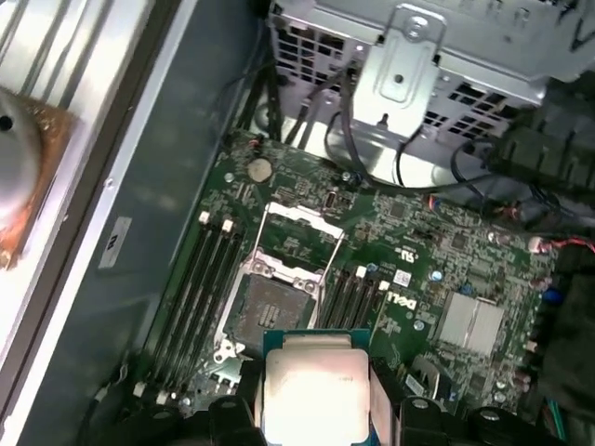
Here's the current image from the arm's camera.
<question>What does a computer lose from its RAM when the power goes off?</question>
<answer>The data stored in it.</answer>
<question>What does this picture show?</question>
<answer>It shows my gripper holding a processor over the motherboard inside an open computer case.</answer>
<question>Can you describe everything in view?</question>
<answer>I'm looking down into an open computer case with a Dell motherboard that has an open processor socket and memory slots on both sides of it. At the bottom of the view, my gripper is holding a processor with a metal top. Black cables run along the metal chassis at the top, and a ridged metal surface with a round grey object is at the left.</answer>
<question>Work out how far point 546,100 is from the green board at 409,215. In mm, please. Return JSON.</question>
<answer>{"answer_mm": 125}</answer>
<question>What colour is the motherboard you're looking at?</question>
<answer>The motherboard is green.</answer>
